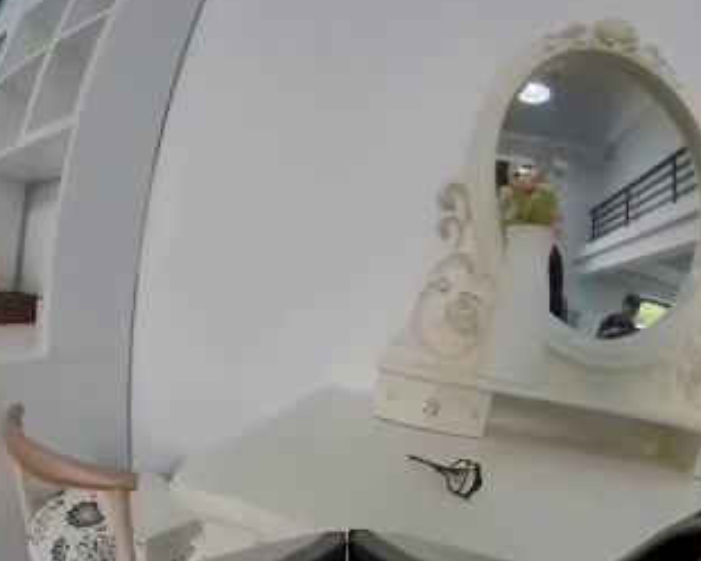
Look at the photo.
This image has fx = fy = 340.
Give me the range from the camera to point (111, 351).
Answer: The depth is 75.4 centimeters.
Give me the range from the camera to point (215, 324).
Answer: The depth is 75.1 centimeters.
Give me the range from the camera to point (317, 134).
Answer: The depth is 73.5 centimeters.
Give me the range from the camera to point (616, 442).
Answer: The depth is 48.3 centimeters.
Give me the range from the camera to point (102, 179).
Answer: The depth is 71.0 centimeters.
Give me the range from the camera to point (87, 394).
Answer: The depth is 66.9 centimeters.
